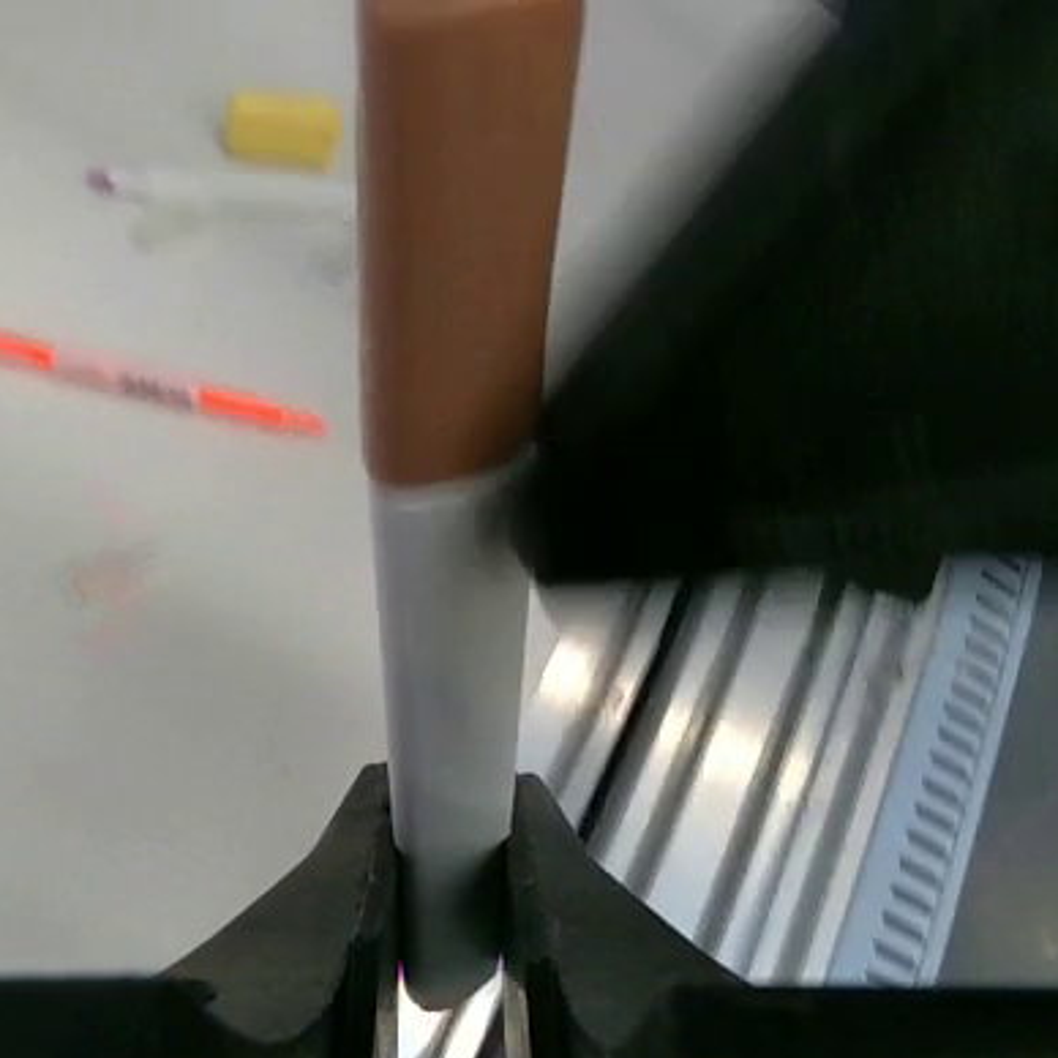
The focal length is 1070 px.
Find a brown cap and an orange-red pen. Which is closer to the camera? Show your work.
Brown cap: pixel (464, 80), depth ≈ 5.7 cm
Orange-red pen: pixel (88, 369), depth ≈ 35.8 cm
Comparison: 5.7 < 35.8
Closer to the camera: brown cap
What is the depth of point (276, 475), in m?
0.367
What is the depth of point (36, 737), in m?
0.317
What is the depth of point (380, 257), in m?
0.065
